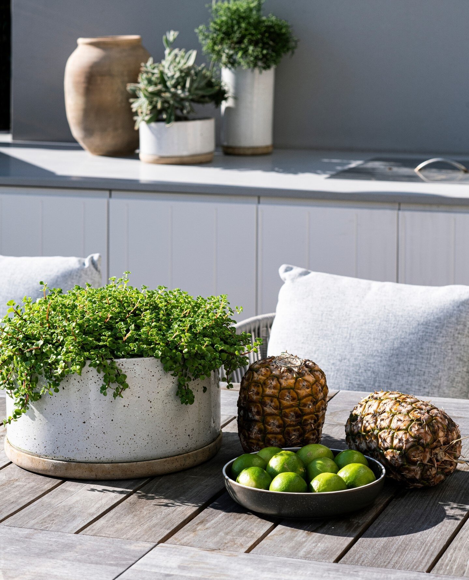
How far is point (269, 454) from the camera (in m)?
2.370
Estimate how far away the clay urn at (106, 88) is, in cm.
553.0
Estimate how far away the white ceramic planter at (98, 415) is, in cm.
240.8
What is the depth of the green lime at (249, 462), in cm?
234.8
